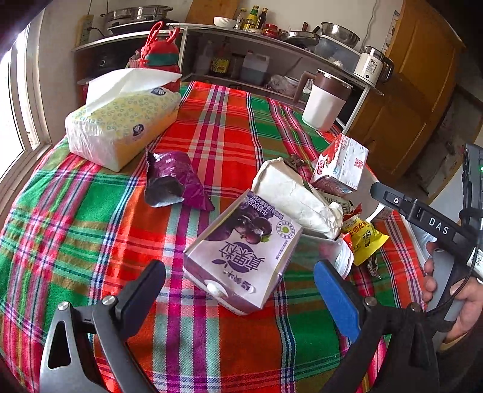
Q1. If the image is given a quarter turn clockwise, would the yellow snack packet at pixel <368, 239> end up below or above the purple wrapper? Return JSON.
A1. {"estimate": "below"}

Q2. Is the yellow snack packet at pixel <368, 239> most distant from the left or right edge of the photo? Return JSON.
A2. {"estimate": "left"}

